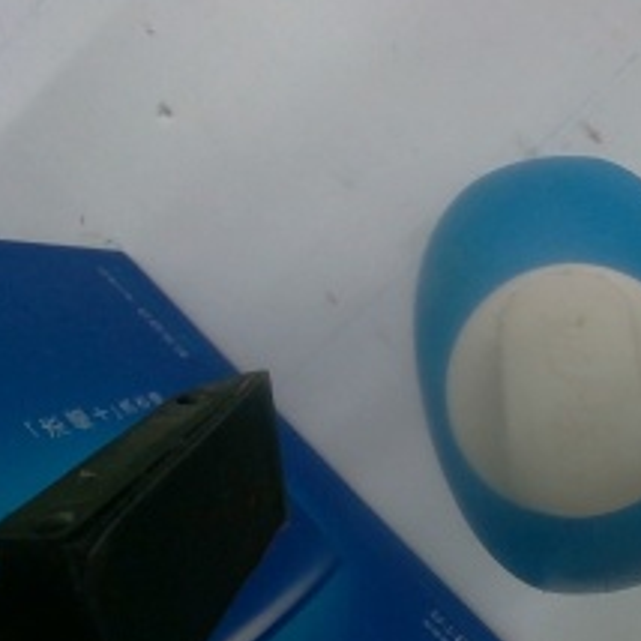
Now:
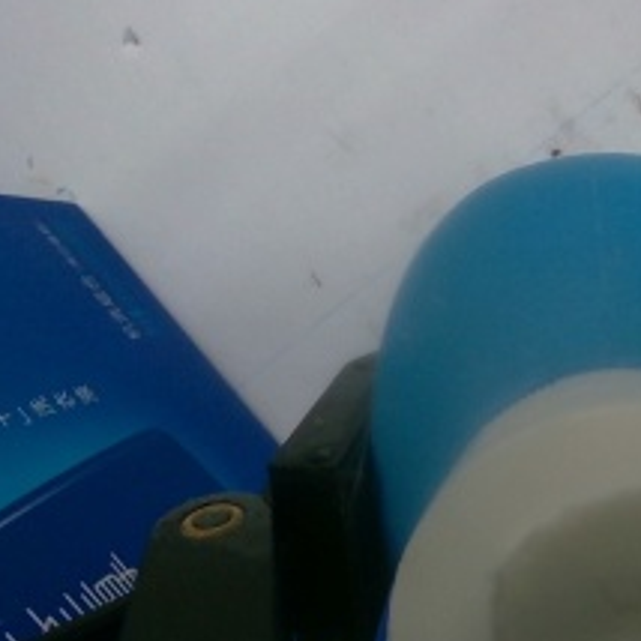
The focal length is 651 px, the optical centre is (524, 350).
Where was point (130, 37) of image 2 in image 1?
[163, 110]
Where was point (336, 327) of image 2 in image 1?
[351, 337]
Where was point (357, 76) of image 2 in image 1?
[355, 127]
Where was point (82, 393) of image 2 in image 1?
[154, 397]
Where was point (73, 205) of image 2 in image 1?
[120, 252]
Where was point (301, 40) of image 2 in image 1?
[306, 101]
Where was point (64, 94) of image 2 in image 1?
[109, 160]
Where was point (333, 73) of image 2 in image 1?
[335, 126]
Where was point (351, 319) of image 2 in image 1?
[363, 329]
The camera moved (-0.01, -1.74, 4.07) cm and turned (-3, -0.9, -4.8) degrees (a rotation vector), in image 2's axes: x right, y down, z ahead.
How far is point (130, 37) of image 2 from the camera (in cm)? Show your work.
In image 1: (163, 110)
Lens distortion: small
Corrected for the turn = (163, 110) rotated by (3, 0.9, 4.8) degrees = (191, 43)
Shift in x = 191 − 130 = 61 px
Pixels from centre = 191 − 524 = -333 px
Depth = (focal length × move right − pixels from centre × move ahead) ÷ shift = (651 × (-0.01) − (-333) × 4.07) ÷ 61 = (-6.51 − (-1355.31)) ÷ 61 = 1348.8 ÷ 61 = 22.1 cm
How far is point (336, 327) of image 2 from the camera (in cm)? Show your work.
In image 1: (351, 337)
Lens distortion: small
Corrected for the turn = (351, 337) rotated by (3, 0.9, 4.8) degrees = (365, 289)
Shift in y = 289 − 327 = -38 px
Pixels from centre = 289 − 350 = -61 px
Depth = (focal length × move down − pixels from centre × move ahead) ÷ shift = (651 × (-1.74) − (-61) × 4.07) ÷ (-38) = (-1132.74 − (-248.27)) ÷ (-38) = -884.47 ÷ (-38) = 23.3 cm
